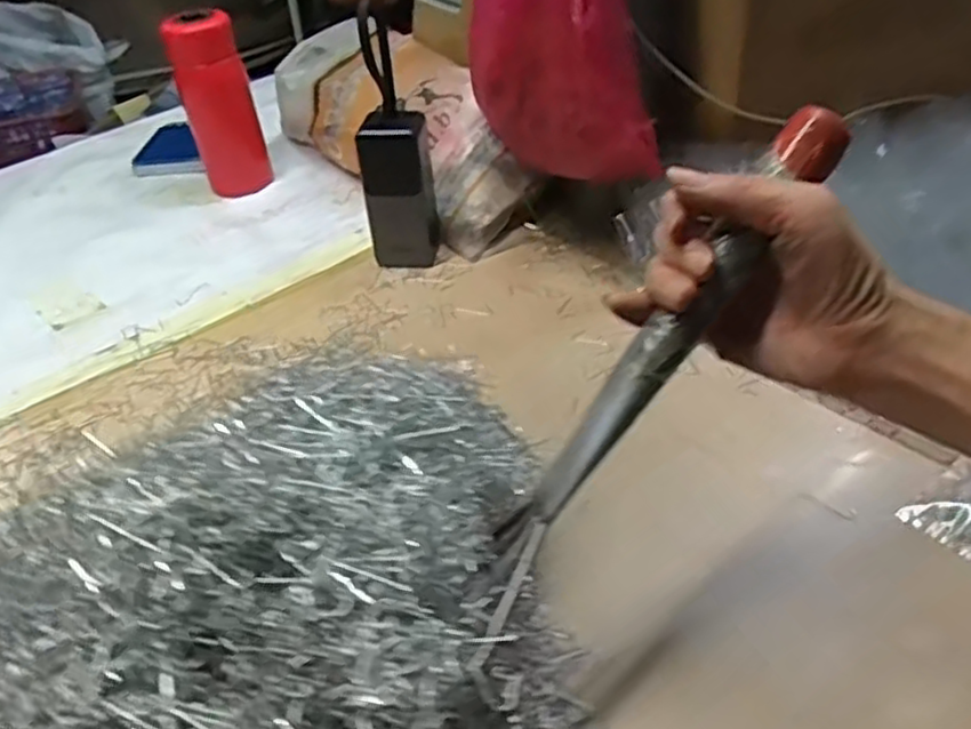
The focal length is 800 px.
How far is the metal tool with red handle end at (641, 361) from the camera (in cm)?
34.5
